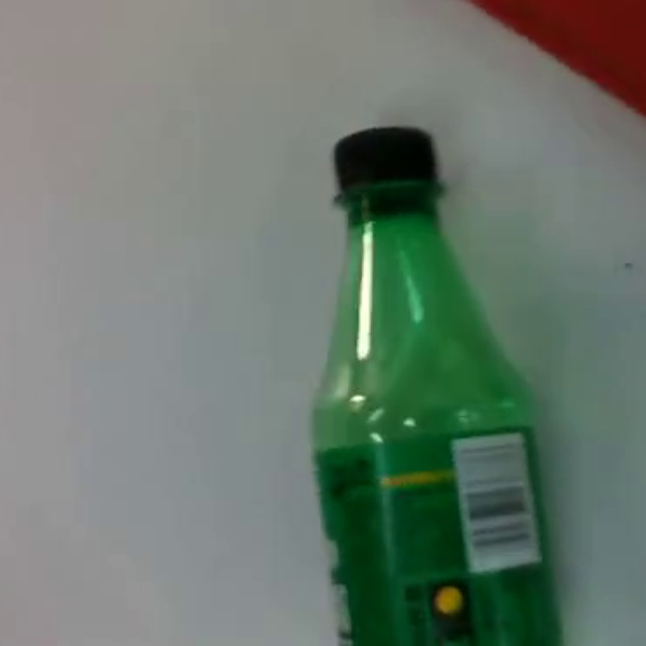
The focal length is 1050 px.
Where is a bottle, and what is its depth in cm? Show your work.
Position in the image: (421, 407)
Edge pixels: (321, 498), (538, 471)
Size in the image = √((538 − 321)² + (498 − 471)²) = 219 px
Actual size ≈ 5.9 cm
Distance = focal length × actual size ÷ size in the image = 1050 × 5.9 ÷ 219 = 28.3 cm
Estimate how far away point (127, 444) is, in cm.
33.6
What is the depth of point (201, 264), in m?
0.336
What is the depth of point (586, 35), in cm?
32.1
